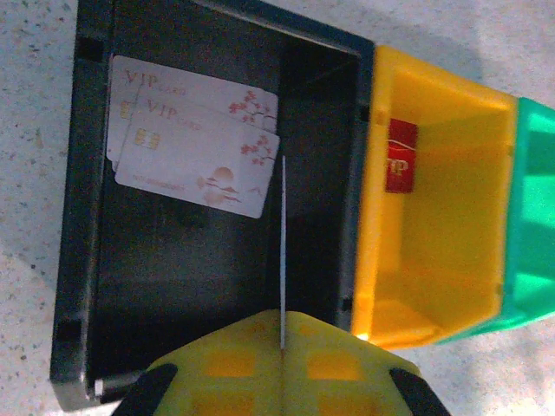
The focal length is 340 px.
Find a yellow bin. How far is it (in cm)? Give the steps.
Position in the image: (430, 260)
Endpoints: (423, 344), (445, 71)
Size in the image = sqrt((445 - 423)^2 + (344 - 71)^2) = 274 px
Actual size ≈ 18.1 cm
Distance from the camera = focal length * actual size / size in the image = 340 * 18.1 / 274 = 22.5 cm
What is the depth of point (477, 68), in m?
0.32
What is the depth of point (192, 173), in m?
0.19
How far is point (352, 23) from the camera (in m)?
0.25
